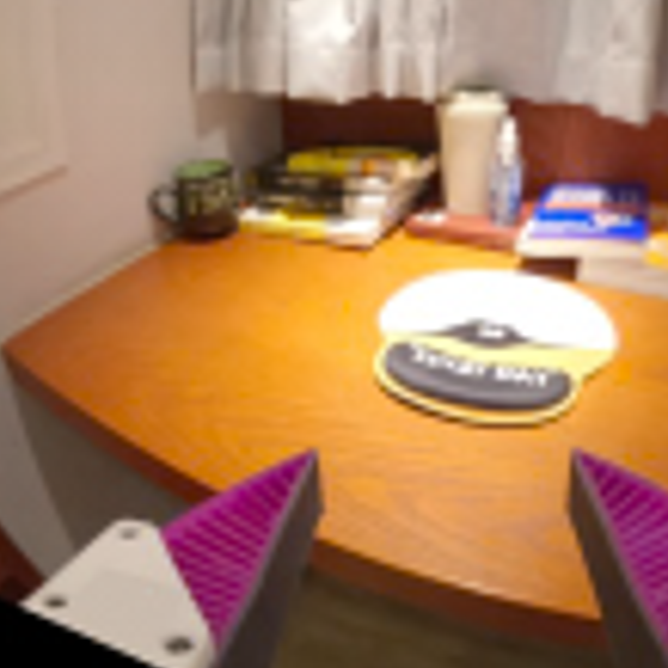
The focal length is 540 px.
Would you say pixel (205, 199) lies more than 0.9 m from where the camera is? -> no
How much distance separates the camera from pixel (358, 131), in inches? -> 32.7 in
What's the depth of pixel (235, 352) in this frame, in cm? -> 51.3 cm
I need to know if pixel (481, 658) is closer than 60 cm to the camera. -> no
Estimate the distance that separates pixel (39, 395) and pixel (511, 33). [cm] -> 69.6 cm
